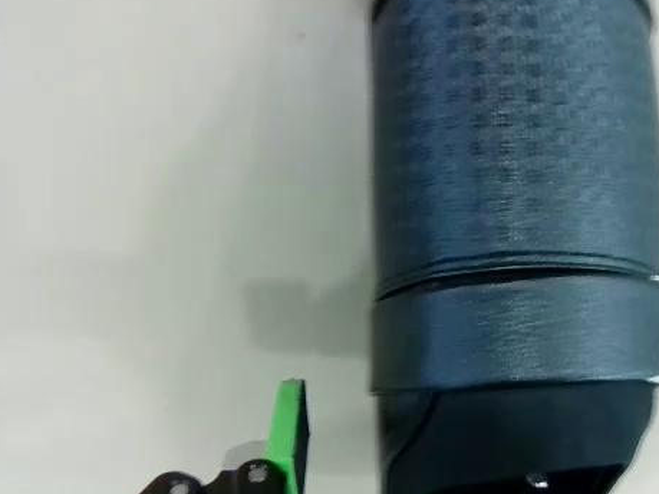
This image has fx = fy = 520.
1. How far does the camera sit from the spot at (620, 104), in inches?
4.0
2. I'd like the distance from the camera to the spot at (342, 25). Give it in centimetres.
15.3
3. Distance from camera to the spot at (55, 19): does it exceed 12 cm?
yep
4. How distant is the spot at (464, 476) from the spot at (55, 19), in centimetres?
18.7
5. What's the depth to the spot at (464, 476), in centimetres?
9.4
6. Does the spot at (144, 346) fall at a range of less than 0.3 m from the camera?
yep
